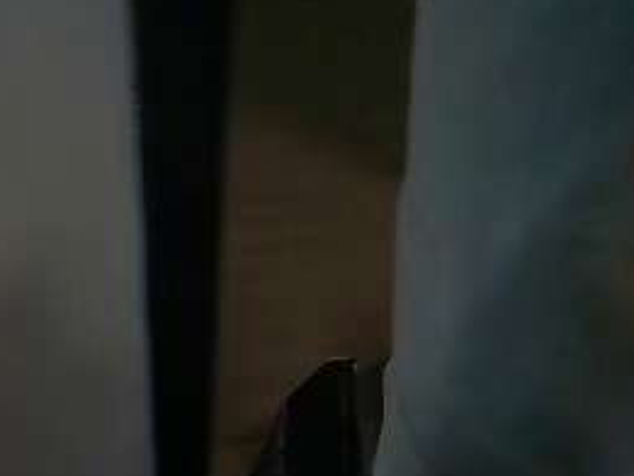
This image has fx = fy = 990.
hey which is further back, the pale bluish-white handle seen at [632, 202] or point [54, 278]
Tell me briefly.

point [54, 278]

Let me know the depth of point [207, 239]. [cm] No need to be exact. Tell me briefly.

Roughly 47 centimeters from the viewpoint.

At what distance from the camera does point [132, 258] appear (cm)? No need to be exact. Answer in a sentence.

I'd say 47 centimeters.

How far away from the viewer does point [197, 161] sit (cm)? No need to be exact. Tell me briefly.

Approximately 44 centimeters.

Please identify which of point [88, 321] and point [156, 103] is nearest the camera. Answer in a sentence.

That's point [156, 103].

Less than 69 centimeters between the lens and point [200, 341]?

yes

